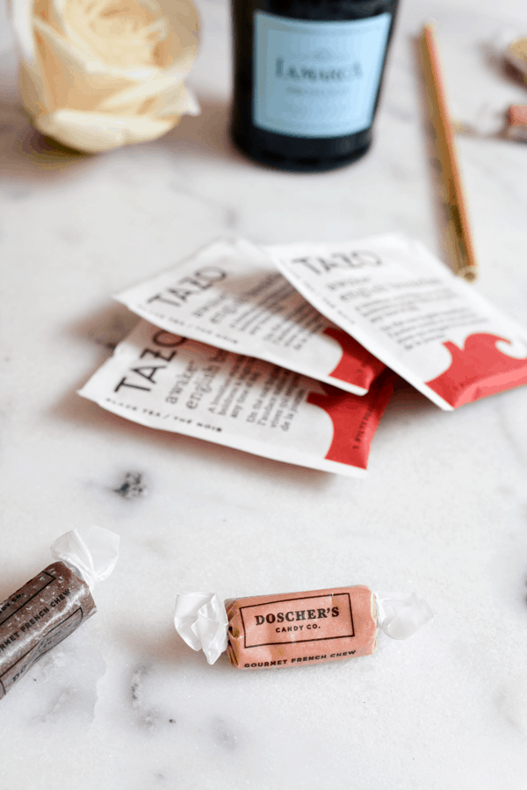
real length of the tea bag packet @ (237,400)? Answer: Roughly 3.1 in
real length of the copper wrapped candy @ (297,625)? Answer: Roughly 2.3 in
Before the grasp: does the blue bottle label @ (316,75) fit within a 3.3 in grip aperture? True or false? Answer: True
